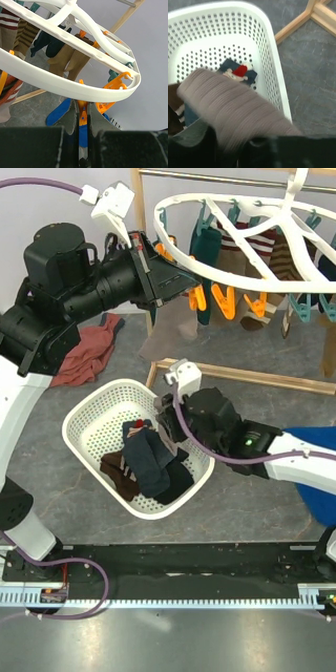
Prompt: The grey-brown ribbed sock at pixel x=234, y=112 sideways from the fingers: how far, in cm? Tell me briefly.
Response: 0.4cm to the right, roughly.

